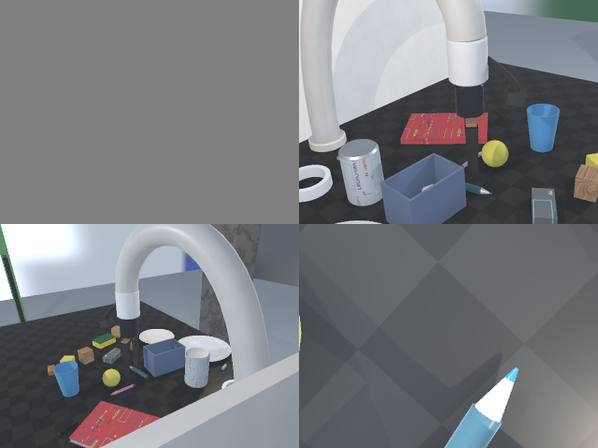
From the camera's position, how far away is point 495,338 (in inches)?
7.12

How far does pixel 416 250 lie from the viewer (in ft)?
0.564

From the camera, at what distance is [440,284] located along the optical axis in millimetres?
175

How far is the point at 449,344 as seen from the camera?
180mm

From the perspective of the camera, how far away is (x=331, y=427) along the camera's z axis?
0.601 feet

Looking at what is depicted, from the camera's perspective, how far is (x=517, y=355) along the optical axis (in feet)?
0.600

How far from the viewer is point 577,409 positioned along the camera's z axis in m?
0.189

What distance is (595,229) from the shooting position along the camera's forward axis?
175 millimetres
